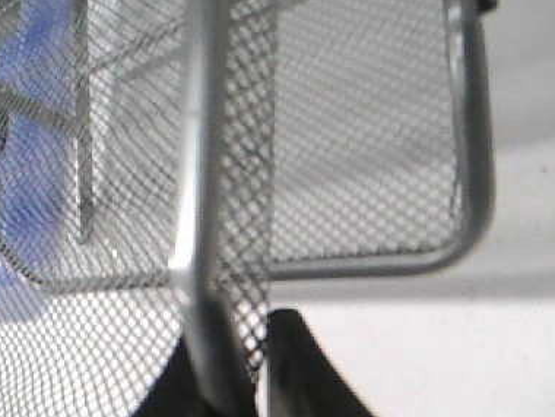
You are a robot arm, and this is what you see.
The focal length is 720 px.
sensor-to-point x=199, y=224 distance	0.073 m
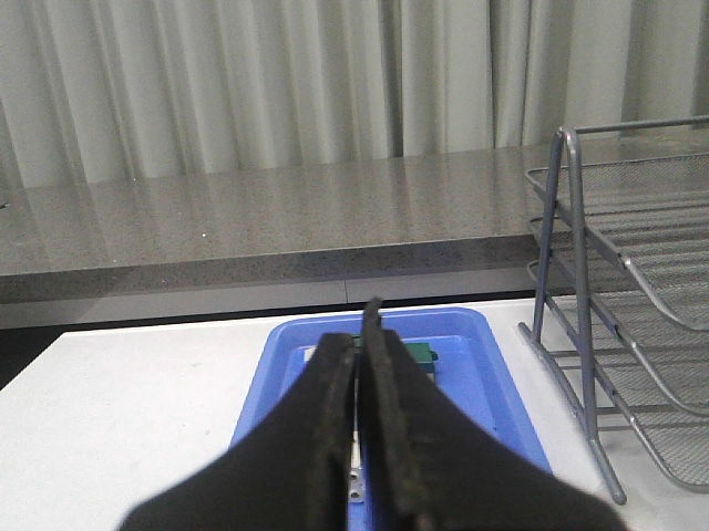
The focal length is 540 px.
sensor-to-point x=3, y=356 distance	0.815 m
